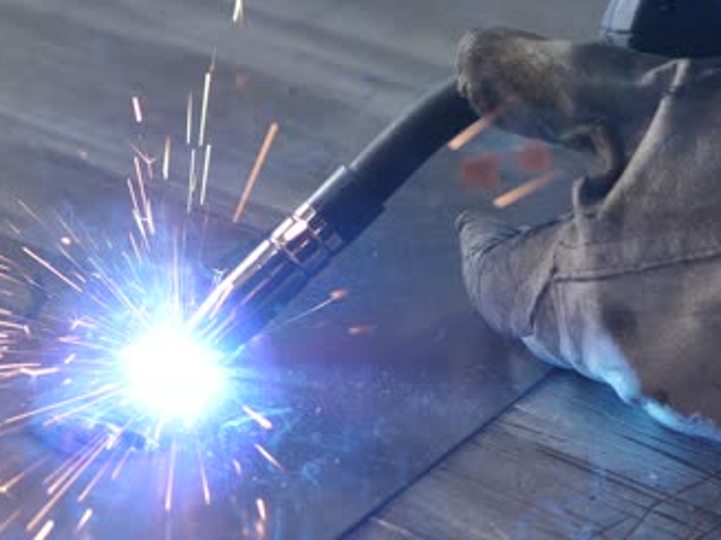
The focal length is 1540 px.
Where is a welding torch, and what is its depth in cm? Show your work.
Pixel: (329, 219)
Edge pixels: (208, 336), (461, 95)
Apparent size = √((461 − 208)² + (336 − 95)²) = 349 px
Physical size ≈ 17.0 cm
Distance = focal length × physical size ÷ apparent size = 1540 × 17.0 ÷ 349 = 75.0 cm
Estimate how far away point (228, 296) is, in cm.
74.7
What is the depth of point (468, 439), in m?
0.740
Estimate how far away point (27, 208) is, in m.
0.869
